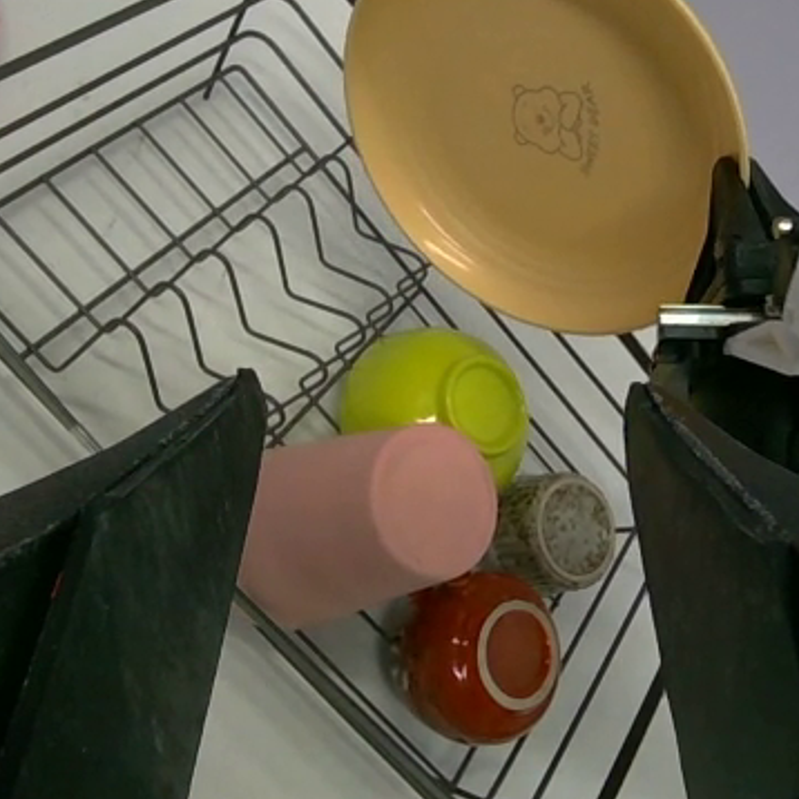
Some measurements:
Question: How long is a straight line from the fingertips to the rack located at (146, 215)?
A) 272 cm
B) 71 cm
C) 36 cm
D) 139 cm
Answer: C) 36 cm

Question: Operator check: the lime-green bowl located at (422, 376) left or right of TCP?
A) left
B) right
Answer: A) left

Question: my fingertips and the salmon-pink tumbler, less than 13 cm apart?
A) Yes
B) No
Answer: B) No

Question: For alignment with the tan-orange plate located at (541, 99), what lateral step should the arm take?
A) 3 cm to the left
B) 3 cm to the right
Answer: B) 3 cm to the right

Question: I'd like the distance from the camera to the lime-green bowl.
A) 75 cm
B) 45 cm
C) 125 cm
D) 27 cm
Answer: B) 45 cm

